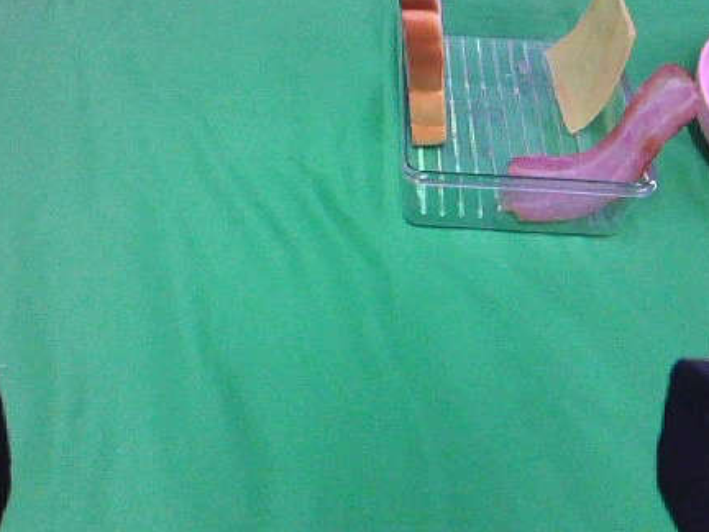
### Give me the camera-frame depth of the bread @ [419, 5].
41.9 centimeters

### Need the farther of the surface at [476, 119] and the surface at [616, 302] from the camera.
The surface at [476, 119]

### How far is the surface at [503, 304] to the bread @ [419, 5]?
16.4 centimeters

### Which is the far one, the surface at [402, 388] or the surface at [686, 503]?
The surface at [402, 388]

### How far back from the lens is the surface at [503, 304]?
43.6 centimeters

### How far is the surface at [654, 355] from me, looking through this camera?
42.5 centimeters

